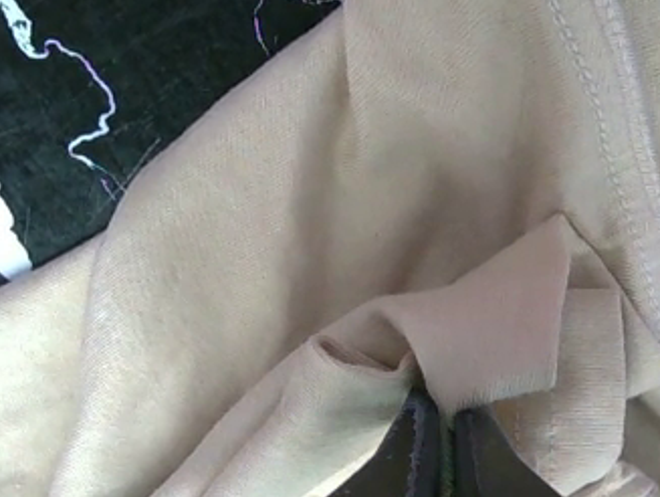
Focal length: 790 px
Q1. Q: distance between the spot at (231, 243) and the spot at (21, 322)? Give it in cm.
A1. 6.1

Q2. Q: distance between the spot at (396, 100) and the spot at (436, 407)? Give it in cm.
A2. 6.5

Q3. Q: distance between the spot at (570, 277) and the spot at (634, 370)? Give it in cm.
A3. 2.6

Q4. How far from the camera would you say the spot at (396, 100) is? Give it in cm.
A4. 16.4

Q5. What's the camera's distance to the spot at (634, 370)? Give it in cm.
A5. 16.1

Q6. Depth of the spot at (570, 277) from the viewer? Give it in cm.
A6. 15.7

